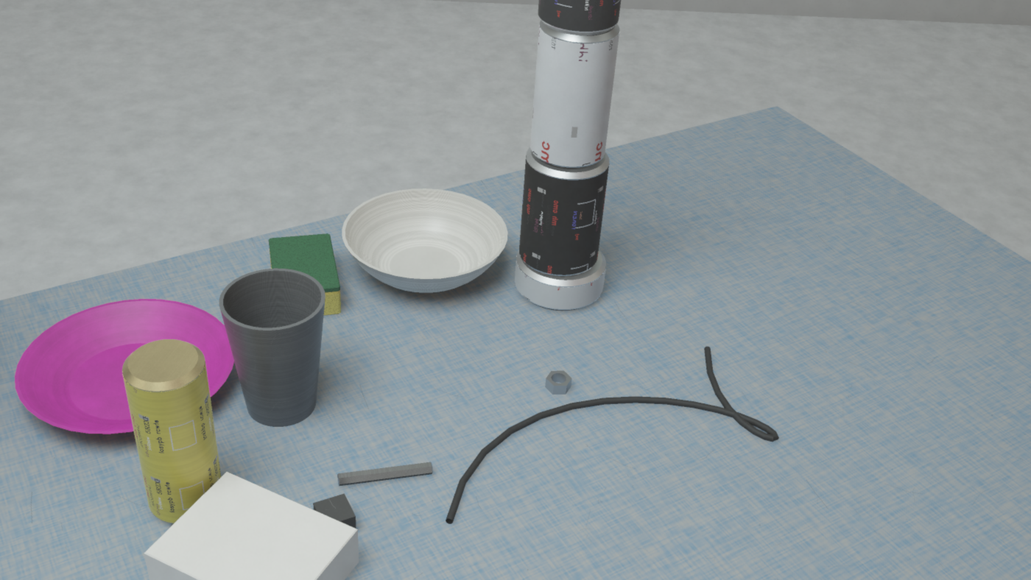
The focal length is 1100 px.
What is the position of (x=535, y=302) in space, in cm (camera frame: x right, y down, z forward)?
(1.9, 1.1, 102.5)

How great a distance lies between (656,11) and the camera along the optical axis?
355.2cm

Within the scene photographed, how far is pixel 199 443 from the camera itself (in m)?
0.756

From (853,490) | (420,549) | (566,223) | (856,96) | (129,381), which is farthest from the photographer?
(856,96)

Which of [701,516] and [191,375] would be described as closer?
[191,375]

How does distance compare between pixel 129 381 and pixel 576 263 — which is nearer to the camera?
pixel 129 381

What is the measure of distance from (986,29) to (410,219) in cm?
308.3

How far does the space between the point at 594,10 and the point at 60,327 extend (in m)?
0.515

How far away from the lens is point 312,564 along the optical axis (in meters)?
0.728

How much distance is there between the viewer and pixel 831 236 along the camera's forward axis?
1.161m

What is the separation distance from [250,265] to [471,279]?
219 mm

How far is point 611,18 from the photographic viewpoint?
2.881 ft

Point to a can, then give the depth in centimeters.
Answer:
(562, 216), 96.8 centimeters

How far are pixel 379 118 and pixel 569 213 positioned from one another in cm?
195.9

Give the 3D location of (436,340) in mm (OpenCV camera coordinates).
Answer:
(-70, 45, 982)

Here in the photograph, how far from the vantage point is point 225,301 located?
0.842 meters

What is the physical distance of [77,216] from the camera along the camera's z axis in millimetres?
2398

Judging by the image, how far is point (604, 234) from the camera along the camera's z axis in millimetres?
1138
